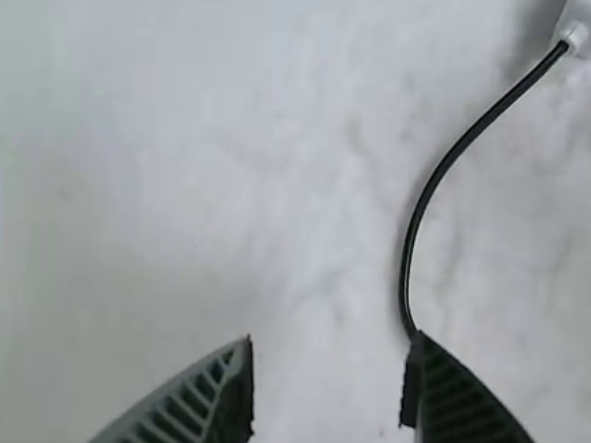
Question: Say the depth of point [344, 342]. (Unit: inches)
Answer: About 7.8 inches

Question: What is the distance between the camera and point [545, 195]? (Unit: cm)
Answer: About 20.7 centimetres

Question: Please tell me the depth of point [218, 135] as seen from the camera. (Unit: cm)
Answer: About 23.2 centimetres

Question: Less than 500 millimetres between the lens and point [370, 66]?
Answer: Yes

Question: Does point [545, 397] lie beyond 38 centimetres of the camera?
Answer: No

